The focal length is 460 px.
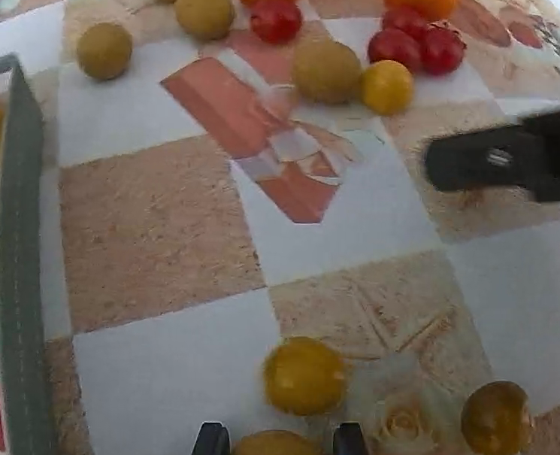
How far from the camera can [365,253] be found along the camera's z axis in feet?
0.499

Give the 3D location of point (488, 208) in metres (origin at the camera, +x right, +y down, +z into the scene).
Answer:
(0.080, -0.010, 0.166)

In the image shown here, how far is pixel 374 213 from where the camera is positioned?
16.0 cm

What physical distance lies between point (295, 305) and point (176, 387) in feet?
0.144

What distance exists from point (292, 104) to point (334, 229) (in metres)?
0.060

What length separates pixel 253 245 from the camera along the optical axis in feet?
0.494

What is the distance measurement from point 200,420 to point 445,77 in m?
0.182

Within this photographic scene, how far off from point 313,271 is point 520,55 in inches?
7.28

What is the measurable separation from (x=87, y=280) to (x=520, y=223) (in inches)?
6.25

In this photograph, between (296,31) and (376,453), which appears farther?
(296,31)

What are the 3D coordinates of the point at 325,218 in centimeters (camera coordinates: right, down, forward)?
(1.6, -0.3, 15.8)

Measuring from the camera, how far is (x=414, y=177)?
0.170 meters

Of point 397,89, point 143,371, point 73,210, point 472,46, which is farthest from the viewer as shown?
point 472,46

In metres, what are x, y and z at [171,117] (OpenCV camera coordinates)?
(-0.042, -0.044, 0.177)

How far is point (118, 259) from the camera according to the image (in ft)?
0.477

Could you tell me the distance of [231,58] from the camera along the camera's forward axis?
7.78 inches

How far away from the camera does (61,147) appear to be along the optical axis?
0.168 metres

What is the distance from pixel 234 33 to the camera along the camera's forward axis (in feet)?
0.682

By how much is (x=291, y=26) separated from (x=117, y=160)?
9.6cm

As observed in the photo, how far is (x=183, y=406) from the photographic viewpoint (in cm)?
12.3

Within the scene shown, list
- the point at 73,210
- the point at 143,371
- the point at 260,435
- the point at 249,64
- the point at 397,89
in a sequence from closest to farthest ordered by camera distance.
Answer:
the point at 260,435
the point at 143,371
the point at 73,210
the point at 397,89
the point at 249,64

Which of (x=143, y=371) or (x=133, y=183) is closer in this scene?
(x=143, y=371)

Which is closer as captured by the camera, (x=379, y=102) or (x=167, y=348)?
(x=167, y=348)
